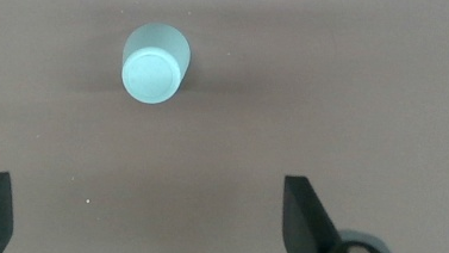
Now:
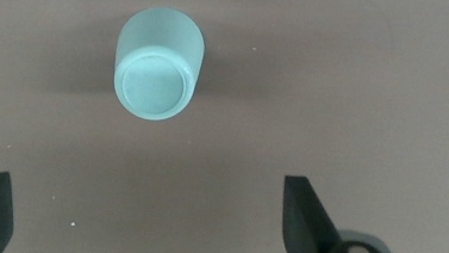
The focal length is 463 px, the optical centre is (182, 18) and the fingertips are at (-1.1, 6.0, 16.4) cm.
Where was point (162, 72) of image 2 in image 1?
[157, 66]
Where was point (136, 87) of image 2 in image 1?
[137, 78]
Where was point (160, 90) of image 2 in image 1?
[155, 79]
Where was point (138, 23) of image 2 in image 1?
[140, 32]
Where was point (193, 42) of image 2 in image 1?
[181, 46]
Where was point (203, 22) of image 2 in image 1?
[188, 33]
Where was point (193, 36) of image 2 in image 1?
[181, 42]
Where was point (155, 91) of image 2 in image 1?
[151, 80]
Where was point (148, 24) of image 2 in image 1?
[147, 32]
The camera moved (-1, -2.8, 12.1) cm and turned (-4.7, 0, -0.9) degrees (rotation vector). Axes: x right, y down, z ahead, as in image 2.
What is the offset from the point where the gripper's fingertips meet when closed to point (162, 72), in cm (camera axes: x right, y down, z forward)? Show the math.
In image 1: (157, 66)
Lens distortion: small
Corrected for the turn = (157, 66) rotated by (4.7, 0, 0.9) degrees = (157, 27)
Shift in y = 27 - 72 = -45 px
Pixels from centre = 27 - 18 = 9 px
Depth = (focal length * move down - pixels from centre * move ahead) / shift = (463 * (-2.8) - 9 * 12.1) / (-45) = (-1296.4 - 108.9) / (-45) = -1405.3 / (-45) = 31.2 cm
Right of the camera = (x - centre x) * depth / focal length = (162 - 182) * 31.2 / 463 = -1.3 cm
Down from the camera = (y - centre y) * depth / focal length = (72 - 18) * 31.2 / 463 = 3.6 cm
Offset = (right, down, depth) - fingertips = (-1.3, 3.6, 31.2) - (-1.1, 6.0, 16.4) = (-0.2, -2.4, 14.8) cm
If I closed now, would that point be between the fingertips? no
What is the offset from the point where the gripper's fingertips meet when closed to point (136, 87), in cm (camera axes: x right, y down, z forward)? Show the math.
In image 1: (137, 78)
Lens distortion: small
Corrected for the turn = (137, 78) rotated by (4.7, 0, 0.9) degrees = (137, 39)
Shift in y = 39 - 87 = -48 px
Pixels from centre = 39 - 18 = 21 px
Depth = (focal length * move down - pixels from centre * move ahead) / shift = (463 * (-2.8) - 21 * 12.1) / (-48) = (-1296.4 - 254.1) / (-48) = -1550.5 / (-48) = 32.3 cm
Right of the camera = (x - centre x) * depth / focal length = (136 - 182) * 32.3 / 463 = -3.2 cm
Down from the camera = (y - centre y) * depth / focal length = (87 - 18) * 32.3 / 463 = 4.8 cm
Offset = (right, down, depth) - fingertips = (-3.2, 4.8, 32.3) - (-1.1, 6.0, 16.4) = (-2.1, -1.2, 15.9) cm
If I closed now, would that point be between the fingertips? no
